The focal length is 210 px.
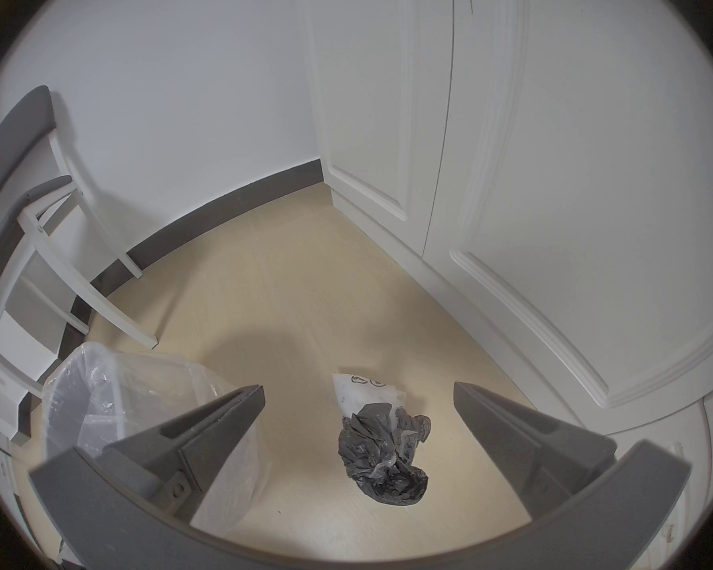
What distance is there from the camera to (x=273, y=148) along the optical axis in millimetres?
591

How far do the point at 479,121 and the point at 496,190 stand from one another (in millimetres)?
72

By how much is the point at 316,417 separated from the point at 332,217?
0.52 m

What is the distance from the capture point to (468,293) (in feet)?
0.94

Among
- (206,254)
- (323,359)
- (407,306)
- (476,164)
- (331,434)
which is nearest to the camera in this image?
(476,164)

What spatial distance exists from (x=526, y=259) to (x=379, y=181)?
273 millimetres

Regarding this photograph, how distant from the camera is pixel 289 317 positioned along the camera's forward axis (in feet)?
1.32

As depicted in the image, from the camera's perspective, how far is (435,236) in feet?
0.97

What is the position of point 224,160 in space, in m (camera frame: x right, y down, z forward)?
(-0.422, -0.398, 0.527)

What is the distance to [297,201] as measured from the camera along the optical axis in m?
0.69

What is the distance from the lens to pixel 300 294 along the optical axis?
43.6 centimetres

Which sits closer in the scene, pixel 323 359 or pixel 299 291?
pixel 323 359

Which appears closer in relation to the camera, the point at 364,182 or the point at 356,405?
the point at 356,405

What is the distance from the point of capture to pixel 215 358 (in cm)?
35.0

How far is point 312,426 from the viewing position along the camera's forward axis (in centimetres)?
27.7

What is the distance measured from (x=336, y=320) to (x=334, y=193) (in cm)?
39.5

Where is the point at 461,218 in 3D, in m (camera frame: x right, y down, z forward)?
(0.134, -0.085, 0.239)

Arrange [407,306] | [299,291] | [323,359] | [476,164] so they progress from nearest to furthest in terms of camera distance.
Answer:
[476,164]
[323,359]
[407,306]
[299,291]

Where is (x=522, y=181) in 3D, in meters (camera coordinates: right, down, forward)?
(0.156, -0.097, 0.148)

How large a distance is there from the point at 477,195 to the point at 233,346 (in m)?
0.47

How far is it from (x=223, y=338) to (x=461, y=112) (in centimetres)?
52.9

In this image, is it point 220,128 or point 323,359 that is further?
point 220,128

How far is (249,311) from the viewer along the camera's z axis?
415 millimetres
